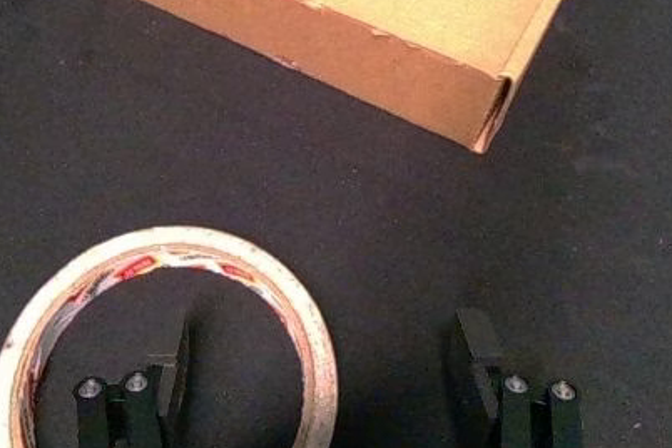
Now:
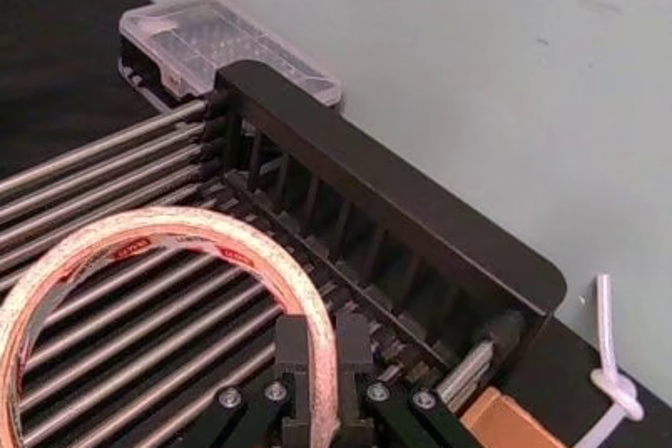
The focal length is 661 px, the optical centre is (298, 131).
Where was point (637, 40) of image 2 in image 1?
out of view
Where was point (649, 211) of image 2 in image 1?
out of view
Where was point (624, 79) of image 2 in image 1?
out of view
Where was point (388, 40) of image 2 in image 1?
out of view
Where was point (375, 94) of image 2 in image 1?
out of view
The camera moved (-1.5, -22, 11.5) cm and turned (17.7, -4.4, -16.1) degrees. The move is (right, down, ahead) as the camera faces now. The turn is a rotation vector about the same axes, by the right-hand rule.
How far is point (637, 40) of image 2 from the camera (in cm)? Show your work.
Same point in image 1: out of view, so can't triangulate
Estimated depth ≈ 31.1 cm
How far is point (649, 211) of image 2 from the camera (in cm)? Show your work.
Same point in image 1: out of view, so can't triangulate
Estimated depth ≈ 33.3 cm
